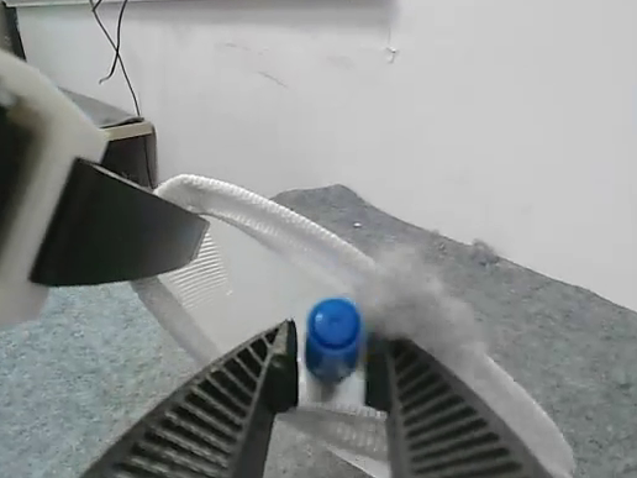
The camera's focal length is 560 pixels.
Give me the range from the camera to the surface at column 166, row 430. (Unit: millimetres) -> About 91 millimetres.
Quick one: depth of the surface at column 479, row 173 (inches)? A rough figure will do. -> About 22 inches.
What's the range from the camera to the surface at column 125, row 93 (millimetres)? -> About 1325 millimetres.
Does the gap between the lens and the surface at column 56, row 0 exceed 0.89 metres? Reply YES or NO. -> YES.
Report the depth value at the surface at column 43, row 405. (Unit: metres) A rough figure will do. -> About 0.39 metres.
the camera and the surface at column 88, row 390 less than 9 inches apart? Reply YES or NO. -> NO.
